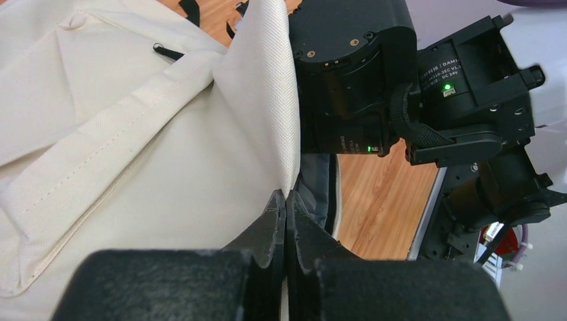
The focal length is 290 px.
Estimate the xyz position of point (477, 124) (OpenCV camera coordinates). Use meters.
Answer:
(0.115, -0.024, 0.174)

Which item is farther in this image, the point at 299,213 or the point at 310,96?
the point at 310,96

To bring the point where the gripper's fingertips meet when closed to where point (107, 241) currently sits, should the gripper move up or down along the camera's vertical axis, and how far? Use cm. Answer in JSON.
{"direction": "down", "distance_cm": 5.0}

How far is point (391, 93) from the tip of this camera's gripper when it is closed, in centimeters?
8.9

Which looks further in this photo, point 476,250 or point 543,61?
point 476,250

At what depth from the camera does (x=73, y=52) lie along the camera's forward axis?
1.010 ft

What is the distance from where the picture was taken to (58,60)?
30.4 cm

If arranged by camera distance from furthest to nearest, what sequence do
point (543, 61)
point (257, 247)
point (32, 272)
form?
1. point (32, 272)
2. point (543, 61)
3. point (257, 247)

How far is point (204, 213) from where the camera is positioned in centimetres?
26.6

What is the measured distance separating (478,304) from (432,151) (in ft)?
0.56

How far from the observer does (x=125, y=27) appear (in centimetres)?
33.3

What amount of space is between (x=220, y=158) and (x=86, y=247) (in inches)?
5.30

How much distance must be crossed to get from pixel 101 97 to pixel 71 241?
5.82 inches

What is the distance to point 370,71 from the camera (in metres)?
0.15

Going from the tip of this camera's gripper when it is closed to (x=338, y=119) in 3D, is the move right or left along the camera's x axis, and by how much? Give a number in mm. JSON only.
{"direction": "right", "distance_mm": 35}

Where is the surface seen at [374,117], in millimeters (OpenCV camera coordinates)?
(56, -30, 189)

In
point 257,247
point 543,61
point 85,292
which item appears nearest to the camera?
point 85,292

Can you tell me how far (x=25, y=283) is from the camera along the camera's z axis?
22.1cm

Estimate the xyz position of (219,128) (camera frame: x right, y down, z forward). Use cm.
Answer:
(-6.4, -3.2, 26.8)

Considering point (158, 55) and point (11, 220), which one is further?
point (158, 55)

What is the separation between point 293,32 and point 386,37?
0.162 ft

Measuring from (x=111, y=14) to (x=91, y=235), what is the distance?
0.827 ft

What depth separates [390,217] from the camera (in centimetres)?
39.5

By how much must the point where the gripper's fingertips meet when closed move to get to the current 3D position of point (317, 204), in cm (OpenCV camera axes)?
(3.3, 2.8, 17.4)

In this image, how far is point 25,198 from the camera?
0.23 metres

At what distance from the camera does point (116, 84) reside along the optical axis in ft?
1.01

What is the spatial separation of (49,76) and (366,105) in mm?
325
